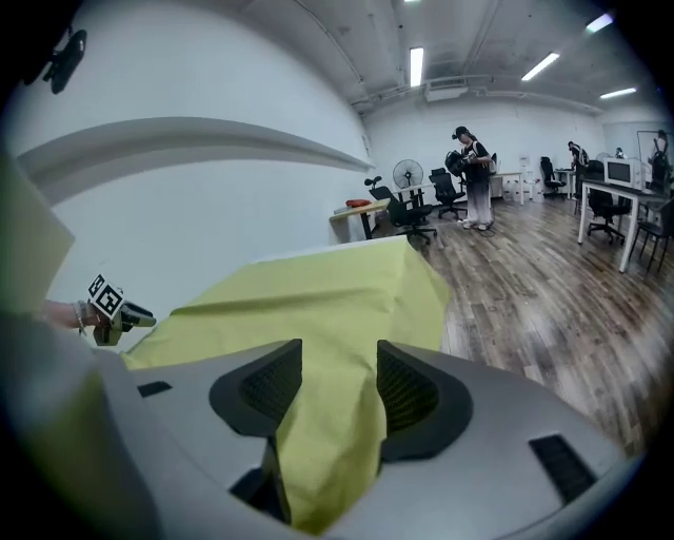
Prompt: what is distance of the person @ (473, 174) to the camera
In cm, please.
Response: 164.9 centimetres

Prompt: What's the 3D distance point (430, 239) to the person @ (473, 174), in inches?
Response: 45.2 inches

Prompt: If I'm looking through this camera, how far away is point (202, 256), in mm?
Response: 597 millimetres

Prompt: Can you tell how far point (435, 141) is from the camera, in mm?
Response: 3137 millimetres

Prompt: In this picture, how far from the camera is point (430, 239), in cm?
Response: 205.7 centimetres

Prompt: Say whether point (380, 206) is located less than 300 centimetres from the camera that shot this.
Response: yes

